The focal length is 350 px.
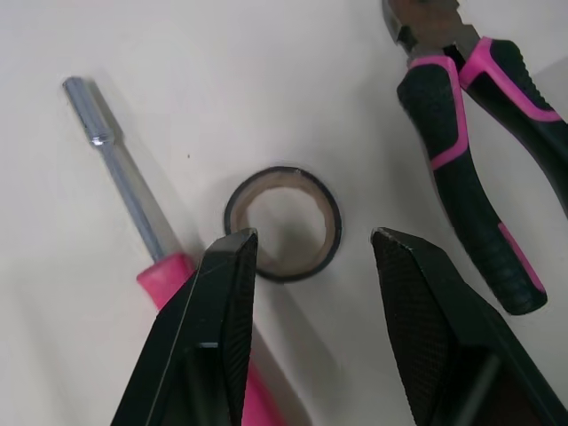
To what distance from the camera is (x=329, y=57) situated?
0.484 ft

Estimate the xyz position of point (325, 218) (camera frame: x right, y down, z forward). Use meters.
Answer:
(0.016, 0.002, 0.130)

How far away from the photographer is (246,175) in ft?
0.448

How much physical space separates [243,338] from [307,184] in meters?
0.072

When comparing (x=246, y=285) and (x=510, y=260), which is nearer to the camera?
(x=246, y=285)

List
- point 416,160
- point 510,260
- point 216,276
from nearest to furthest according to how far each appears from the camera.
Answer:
1. point 216,276
2. point 510,260
3. point 416,160

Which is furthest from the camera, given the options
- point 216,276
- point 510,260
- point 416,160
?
point 416,160

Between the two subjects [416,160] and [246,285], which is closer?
[246,285]

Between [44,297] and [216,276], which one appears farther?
[44,297]

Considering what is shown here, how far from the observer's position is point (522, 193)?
13.0cm

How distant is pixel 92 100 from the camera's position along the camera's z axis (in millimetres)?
143

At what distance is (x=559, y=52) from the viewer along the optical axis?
0.145 m

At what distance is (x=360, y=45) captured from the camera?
0.487 feet

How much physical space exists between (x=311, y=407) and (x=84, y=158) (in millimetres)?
129

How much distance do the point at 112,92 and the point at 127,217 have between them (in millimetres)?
57

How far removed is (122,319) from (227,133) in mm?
81

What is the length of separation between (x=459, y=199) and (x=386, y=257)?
47mm

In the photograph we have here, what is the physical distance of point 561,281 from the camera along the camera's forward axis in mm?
122

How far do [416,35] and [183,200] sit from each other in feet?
0.368

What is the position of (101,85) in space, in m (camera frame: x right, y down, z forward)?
(-0.079, -0.055, 0.149)

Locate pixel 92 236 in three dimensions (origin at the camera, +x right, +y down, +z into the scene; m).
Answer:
(-0.073, 0.009, 0.132)

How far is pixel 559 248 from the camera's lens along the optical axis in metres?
0.125

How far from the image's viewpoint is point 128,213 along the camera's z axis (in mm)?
134
